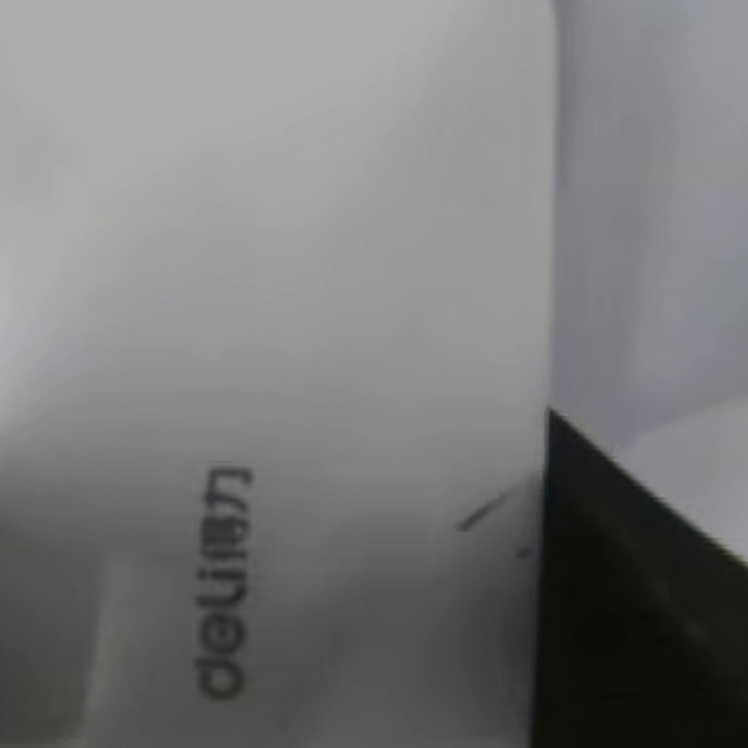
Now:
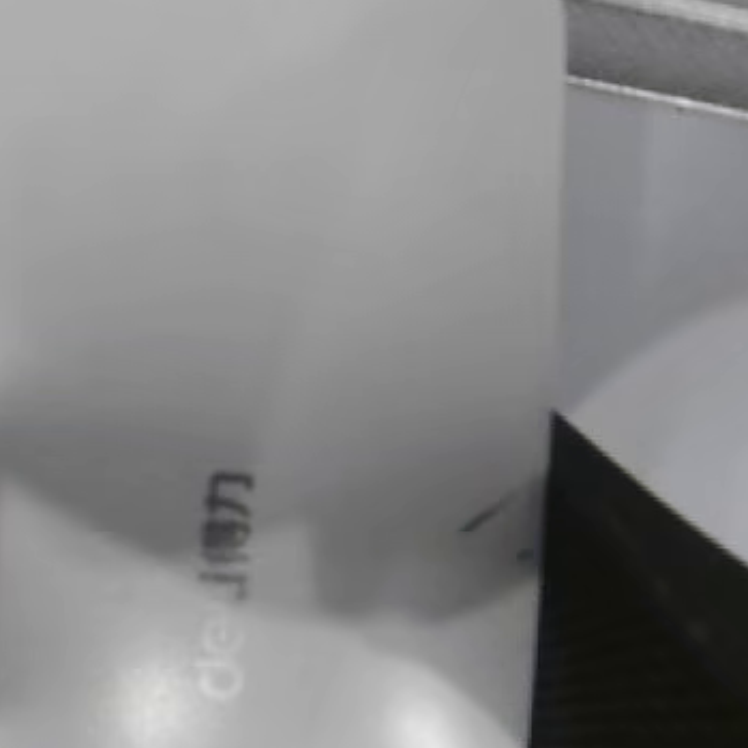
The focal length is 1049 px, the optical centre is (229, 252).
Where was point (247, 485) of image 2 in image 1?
moved
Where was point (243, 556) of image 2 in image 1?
moved
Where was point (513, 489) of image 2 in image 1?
moved
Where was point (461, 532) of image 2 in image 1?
moved
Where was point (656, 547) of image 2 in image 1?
on the gripper
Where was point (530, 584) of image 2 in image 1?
moved
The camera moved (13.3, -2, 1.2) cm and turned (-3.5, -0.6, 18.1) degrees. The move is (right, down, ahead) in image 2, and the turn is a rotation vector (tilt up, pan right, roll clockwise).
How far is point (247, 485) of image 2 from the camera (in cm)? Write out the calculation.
Match in image 1: it moved, so can't triangulate
Depth ≈ 9.8 cm
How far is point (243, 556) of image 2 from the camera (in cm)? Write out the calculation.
Match in image 1: it moved, so can't triangulate
Depth ≈ 9.9 cm
